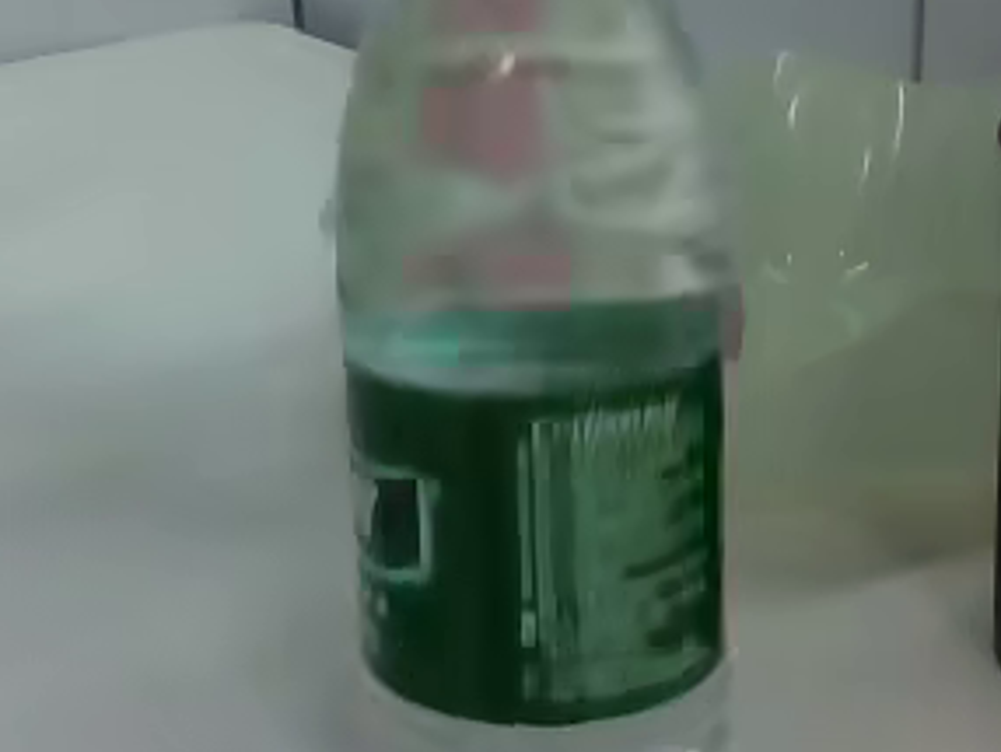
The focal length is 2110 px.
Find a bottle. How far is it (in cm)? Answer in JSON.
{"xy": [537, 278], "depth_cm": 30.5}
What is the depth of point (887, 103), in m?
0.594
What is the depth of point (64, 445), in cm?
52.4
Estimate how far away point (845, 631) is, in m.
0.419
